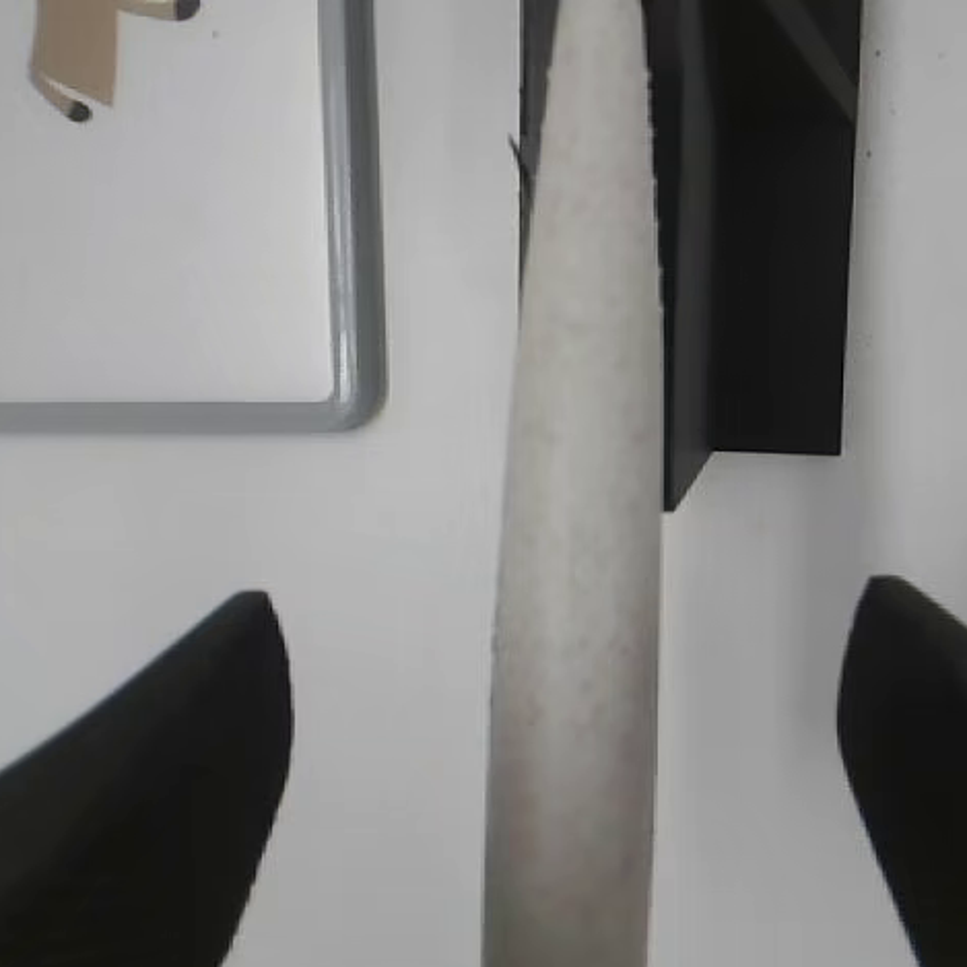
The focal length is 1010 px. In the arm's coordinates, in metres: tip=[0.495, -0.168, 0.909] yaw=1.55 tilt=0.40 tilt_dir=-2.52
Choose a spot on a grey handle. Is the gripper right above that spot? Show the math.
Grey handle: pixel (580, 514)
Where the gripper would land: (569, 669)
Error right in the image ~ 0.004 m
Error up in the image ~ 0.021 m
Image right, in the arm's axes = (cos(yaw), sin(yaw)) = (cos(1.55), sin(1.55)) = (0.021, 1.000)
Image up, in the arm's axes = (-sin(yaw), cos(yaw)) = (-1.000, 0.021)
Move = error right * image right + error up * image up = 0.004 * (0.021, 1.000) + 0.021 * (-1.000, 0.021) = (-0.021, 0.004) m
New position = tip + move = (0.495, -0.168) + (-0.021, 0.004) = (0.474, -0.164) m
Distance to move = sqrt((-0.021)**2 + 0.004**2) = 0.021 m
Lined up (within 0.02 m)? 0.021 >= 0.02, so no
